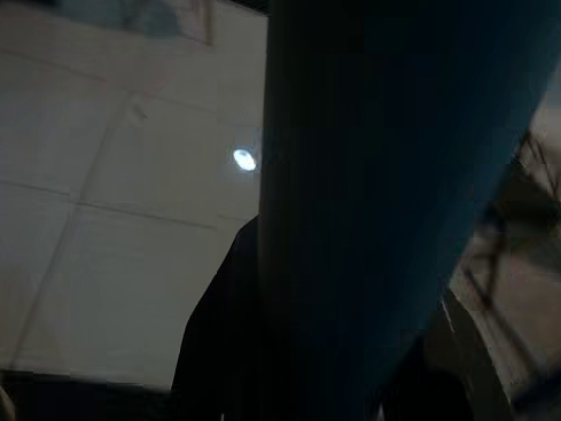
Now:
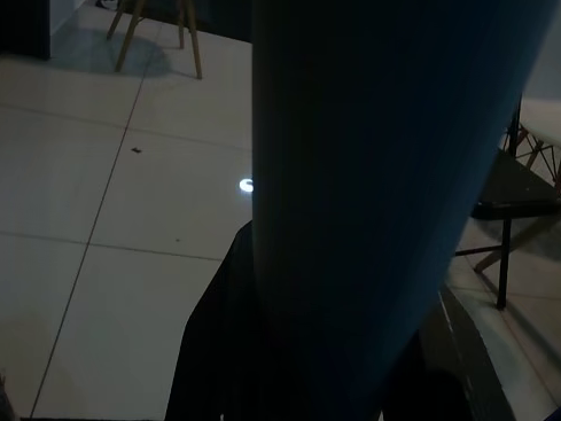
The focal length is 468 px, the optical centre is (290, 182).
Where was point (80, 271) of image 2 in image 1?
[70, 228]
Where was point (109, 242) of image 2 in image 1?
[101, 202]
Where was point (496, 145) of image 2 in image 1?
on the gripper
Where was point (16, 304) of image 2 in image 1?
[1, 255]
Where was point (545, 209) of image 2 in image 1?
[543, 218]
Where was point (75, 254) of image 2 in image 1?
[65, 210]
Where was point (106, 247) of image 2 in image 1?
[97, 206]
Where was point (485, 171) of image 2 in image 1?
on the gripper
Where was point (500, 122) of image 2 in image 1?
on the gripper
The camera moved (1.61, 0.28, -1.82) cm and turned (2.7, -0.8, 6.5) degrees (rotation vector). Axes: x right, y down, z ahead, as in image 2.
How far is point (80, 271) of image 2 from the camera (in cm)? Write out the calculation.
Same point in image 1: (70, 228)
Lens distortion: small
Without the rotation = (70, 228) rotated by (-2.7, 0.8, -6.5) degrees = (84, 274)
Parallax in x = 84 - 80 = 4 px, too small to triangulate
Depth ~ 98.3 cm
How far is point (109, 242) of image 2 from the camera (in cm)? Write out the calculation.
Same point in image 1: (101, 202)
Lens distortion: small
Without the rotation = (101, 202) rotated by (-2.7, 0.8, -6.5) degrees = (112, 245)
Parallax in x = 112 - 109 = 3 px, too small to triangulate
Depth ~ 107.2 cm
